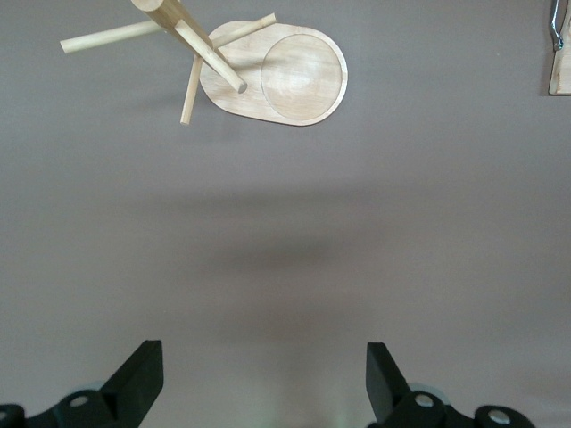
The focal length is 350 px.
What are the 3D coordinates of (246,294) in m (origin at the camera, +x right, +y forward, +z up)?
(-0.072, 0.597, -0.133)

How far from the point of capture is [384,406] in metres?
0.120

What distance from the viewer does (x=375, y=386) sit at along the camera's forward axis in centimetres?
13.4

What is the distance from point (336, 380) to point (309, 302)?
0.173 metres

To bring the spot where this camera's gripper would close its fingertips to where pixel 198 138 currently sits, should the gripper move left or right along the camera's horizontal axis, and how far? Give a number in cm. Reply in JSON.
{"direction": "left", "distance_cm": 12.6}

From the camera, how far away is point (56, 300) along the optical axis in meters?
0.592

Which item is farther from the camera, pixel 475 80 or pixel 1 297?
pixel 1 297

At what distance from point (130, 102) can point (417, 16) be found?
0.434 meters

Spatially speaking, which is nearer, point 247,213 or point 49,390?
point 247,213

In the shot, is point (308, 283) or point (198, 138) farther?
point (308, 283)

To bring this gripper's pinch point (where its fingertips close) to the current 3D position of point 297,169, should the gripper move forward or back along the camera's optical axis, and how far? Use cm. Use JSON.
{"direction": "forward", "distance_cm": 37.8}

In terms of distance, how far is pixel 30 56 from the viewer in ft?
1.612

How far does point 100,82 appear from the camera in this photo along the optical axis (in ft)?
1.649

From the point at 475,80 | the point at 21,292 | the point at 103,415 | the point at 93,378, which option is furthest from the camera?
the point at 93,378

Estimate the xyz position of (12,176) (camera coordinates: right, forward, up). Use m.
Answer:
(-0.430, 0.535, 0.064)

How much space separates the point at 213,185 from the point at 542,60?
0.526m

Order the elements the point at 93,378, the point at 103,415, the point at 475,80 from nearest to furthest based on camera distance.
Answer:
1. the point at 103,415
2. the point at 475,80
3. the point at 93,378

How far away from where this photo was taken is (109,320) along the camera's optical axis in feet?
1.982

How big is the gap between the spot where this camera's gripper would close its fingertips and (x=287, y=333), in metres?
0.477

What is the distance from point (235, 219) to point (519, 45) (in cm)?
49.9

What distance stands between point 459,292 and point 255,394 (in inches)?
16.51

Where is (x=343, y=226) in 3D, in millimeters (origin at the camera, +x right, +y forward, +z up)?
(91, 568, -15)

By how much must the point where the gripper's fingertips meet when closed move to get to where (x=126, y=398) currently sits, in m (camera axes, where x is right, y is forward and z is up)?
(-0.045, -0.047, 0.001)

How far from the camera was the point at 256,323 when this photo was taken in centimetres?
61.2

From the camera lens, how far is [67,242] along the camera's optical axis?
22.24 inches

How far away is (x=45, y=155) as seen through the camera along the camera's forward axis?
1.731 feet

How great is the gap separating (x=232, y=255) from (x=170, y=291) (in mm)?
126
